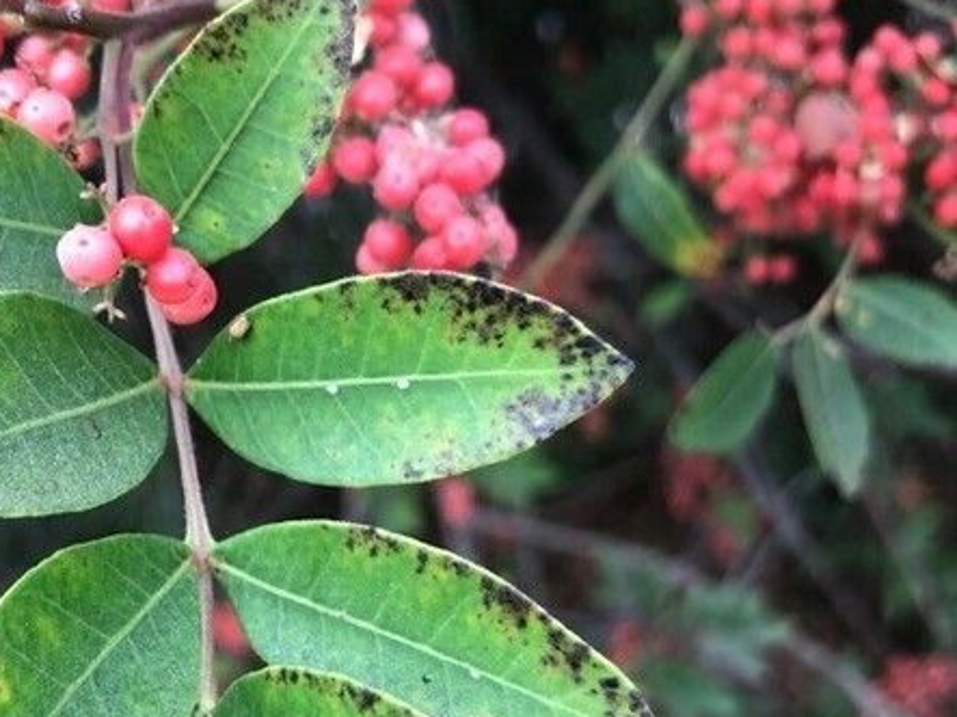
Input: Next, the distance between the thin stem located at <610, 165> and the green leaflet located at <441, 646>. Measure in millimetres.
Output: 145
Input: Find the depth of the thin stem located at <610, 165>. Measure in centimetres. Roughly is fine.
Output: 33
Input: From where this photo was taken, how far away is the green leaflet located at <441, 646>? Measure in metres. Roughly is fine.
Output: 0.21
